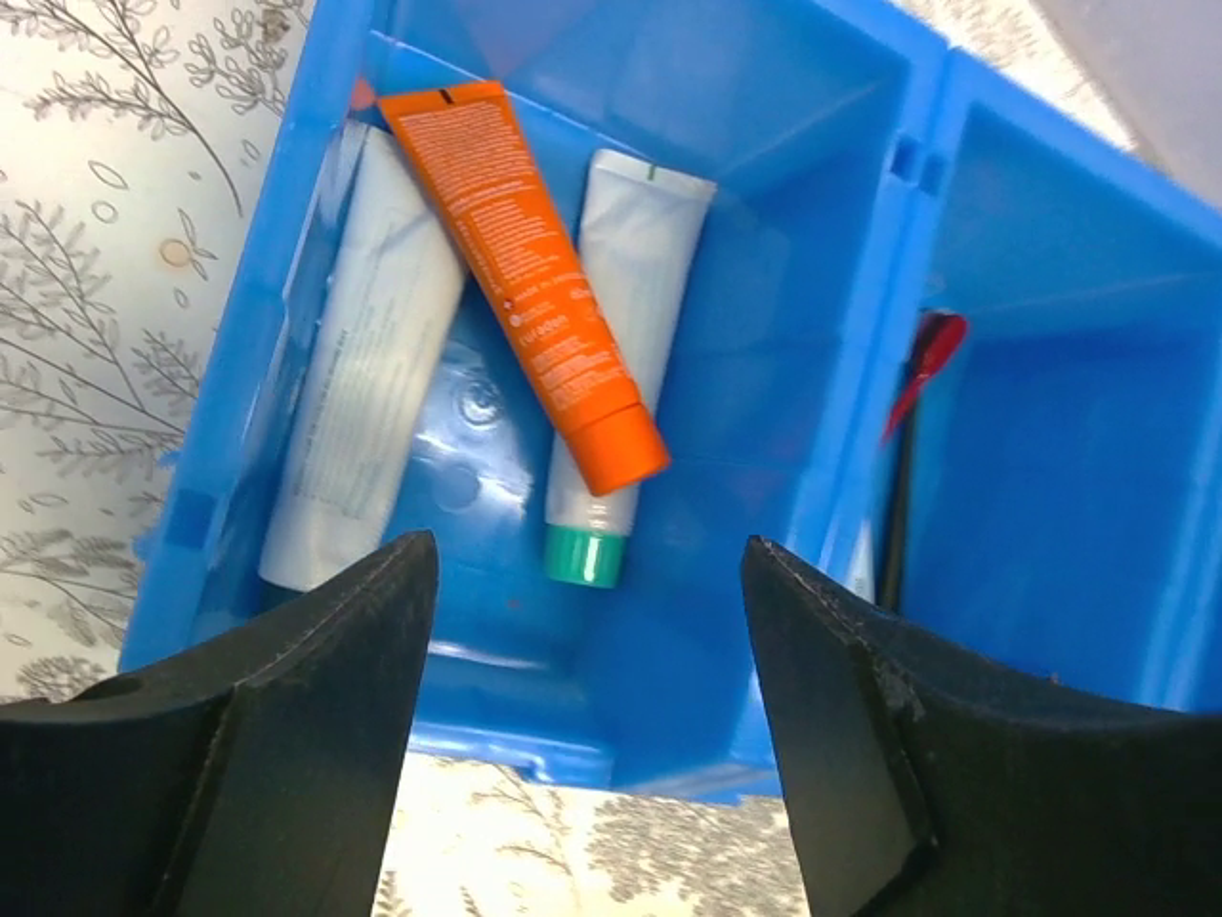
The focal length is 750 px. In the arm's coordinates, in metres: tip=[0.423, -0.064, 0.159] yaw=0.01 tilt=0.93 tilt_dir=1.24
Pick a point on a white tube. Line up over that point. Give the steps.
White tube: pixel (396, 285)
Going straight down, the gripper lands at: (443, 509)
Gap right in the image ≈ -0.019 m
Gap up in the image ≈ 0.074 m
Image right, in the arm's axes = (cos(yaw), sin(yaw)) = (cos(0.01), sin(0.01)) = (1.000, 0.010)
Image up, in the arm's axes = (-sin(yaw), cos(yaw)) = (-0.010, 1.000)
Move = gap right * image right + gap up * image up = -0.019 * (1.000, 0.010) + 0.074 * (-0.010, 1.000) = (-0.020, 0.074) m
Target = tip + move = (0.423, -0.064) + (-0.020, 0.074) = (0.403, 0.010) m
Distance to move = sqrt((-0.020)^2 + 0.074^2) = 0.077 m
Already lined up (within 0.02 m)? 0.077 >= 0.02, so no
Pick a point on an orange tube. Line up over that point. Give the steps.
Orange tube: pixel (461, 134)
Going straight down, the gripper lands at: (443, 509)
Gap right in the image ≈ 0.000 m
Gap up in the image ≈ 0.126 m
Image right, in the arm's axes = (cos(yaw), sin(yaw)) = (cos(0.01), sin(0.01)) = (1.000, 0.010)
Image up, in the arm's axes = (-sin(yaw), cos(yaw)) = (-0.010, 1.000)
Move = gap right * image right + gap up * image up = 0.000 * (1.000, 0.010) + 0.126 * (-0.010, 1.000) = (-0.001, 0.126) m
Target = tip + move = (0.423, -0.064) + (-0.001, 0.126) = (0.422, 0.062) m
Distance to move = sqrt((-0.001)^2 + 0.126^2) = 0.126 m
Already lined up (within 0.02 m)? 0.126 >= 0.02, so no
